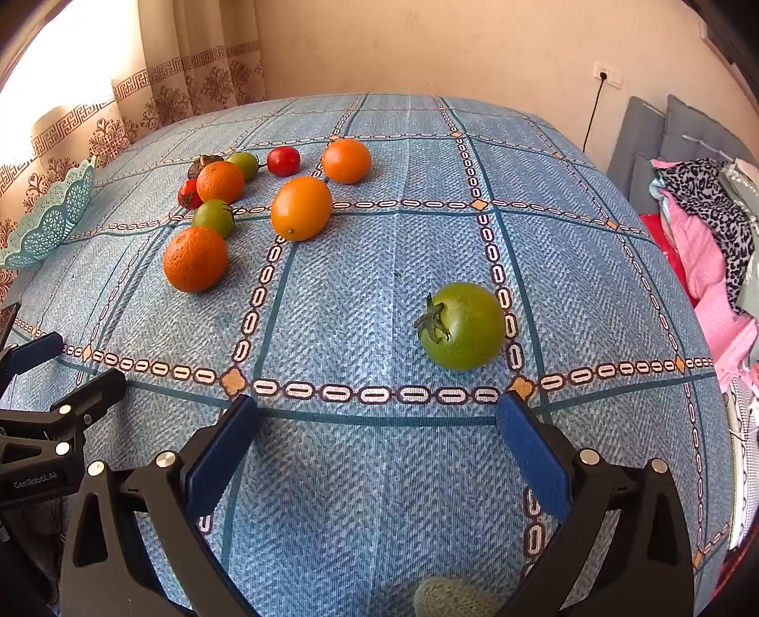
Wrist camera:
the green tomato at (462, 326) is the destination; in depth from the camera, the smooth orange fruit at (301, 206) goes closer
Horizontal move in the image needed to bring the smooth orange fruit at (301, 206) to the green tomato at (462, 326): right.
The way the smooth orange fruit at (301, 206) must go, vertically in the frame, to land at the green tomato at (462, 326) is down.
